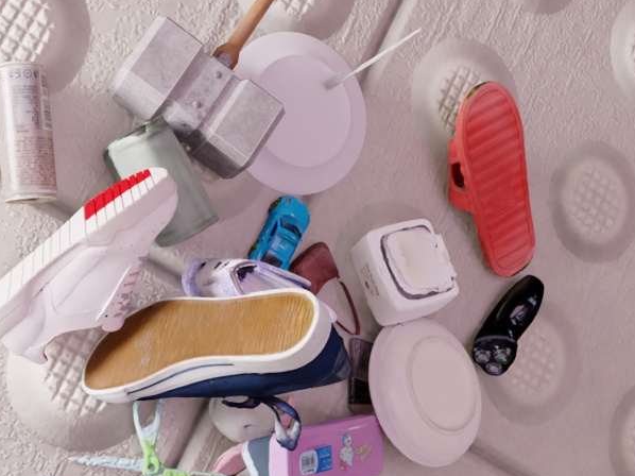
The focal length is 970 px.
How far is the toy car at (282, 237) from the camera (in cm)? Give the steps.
Edges: (296, 197), (267, 263)
Actual size across the view ≈ 8.1 cm
Apparent size = √((296 - 267)² + (263 - 197)²) = 72 px
Depth = focal length × actual size / apparent size = 970 × 8.1 / 72 = 109.1 cm
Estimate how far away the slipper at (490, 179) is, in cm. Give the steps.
Edges: (481, 82), (502, 277)
Actual size across the view ≈ 24.2 cm
Apparent size = √((502 - 481)² + (277 - 82)²) = 196 px
Depth = focal length × actual size / apparent size = 970 × 24.2 / 196 = 119.8 cm
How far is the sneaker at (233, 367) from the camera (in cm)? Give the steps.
Edges: (121, 325), (345, 379)
Actual size across the view ≈ 22.5 cm
Apparent size = √((345 - 121)² + (379 - 325)²) = 230 px
Depth = focal length × actual size / apparent size = 970 × 22.5 / 230 = 94.9 cm
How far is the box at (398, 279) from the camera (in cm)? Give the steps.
Edges: (390, 224), (424, 317)
Actual size across the view ≈ 11.4 cm
Apparent size = √((424 - 390)² + (317 - 224)²) = 99 px
Depth = focal length × actual size / apparent size = 970 × 11.4 / 99 = 111.7 cm
